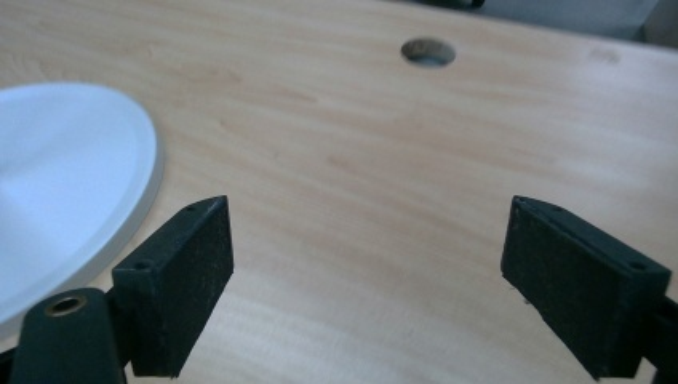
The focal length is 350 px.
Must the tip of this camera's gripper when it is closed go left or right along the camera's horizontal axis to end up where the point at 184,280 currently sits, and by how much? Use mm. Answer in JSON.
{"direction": "left", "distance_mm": 41}

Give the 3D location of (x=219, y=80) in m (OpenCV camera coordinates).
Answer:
(-0.100, -0.093, 0.292)

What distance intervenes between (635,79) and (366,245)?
27.6 centimetres

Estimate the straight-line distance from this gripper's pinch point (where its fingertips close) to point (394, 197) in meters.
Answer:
0.106

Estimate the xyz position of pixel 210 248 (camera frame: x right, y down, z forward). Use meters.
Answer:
(-0.031, 0.014, 0.085)

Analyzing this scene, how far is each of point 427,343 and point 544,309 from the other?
90 millimetres

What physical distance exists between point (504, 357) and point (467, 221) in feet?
0.243

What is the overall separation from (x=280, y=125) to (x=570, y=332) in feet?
0.717

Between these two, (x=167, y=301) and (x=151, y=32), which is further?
(x=151, y=32)

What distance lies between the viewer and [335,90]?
28.1 cm

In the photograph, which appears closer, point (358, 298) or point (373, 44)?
point (358, 298)

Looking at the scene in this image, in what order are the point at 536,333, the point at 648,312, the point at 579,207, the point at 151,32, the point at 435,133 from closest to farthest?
the point at 648,312
the point at 536,333
the point at 579,207
the point at 435,133
the point at 151,32

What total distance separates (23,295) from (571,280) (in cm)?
22.9

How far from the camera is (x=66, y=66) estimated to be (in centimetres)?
30.9

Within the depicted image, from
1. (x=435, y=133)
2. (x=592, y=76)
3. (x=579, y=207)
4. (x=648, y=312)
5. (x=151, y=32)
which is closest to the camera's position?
(x=648, y=312)

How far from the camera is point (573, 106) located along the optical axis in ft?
0.869

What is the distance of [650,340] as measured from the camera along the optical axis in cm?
6.4

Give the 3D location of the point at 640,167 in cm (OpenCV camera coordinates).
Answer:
(19.9, -1.6, 22.7)

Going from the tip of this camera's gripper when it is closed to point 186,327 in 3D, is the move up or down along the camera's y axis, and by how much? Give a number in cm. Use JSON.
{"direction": "down", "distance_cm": 2.2}

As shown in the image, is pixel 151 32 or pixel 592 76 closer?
pixel 592 76

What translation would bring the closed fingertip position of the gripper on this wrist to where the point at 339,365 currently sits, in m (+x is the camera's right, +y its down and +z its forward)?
(-0.008, 0.072, 0.045)

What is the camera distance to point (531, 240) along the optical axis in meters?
0.087

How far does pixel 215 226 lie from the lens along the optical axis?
0.289 ft

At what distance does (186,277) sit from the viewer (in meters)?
0.073

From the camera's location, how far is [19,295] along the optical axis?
0.171m

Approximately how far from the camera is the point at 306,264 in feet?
0.617

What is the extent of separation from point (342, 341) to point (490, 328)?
0.232 ft
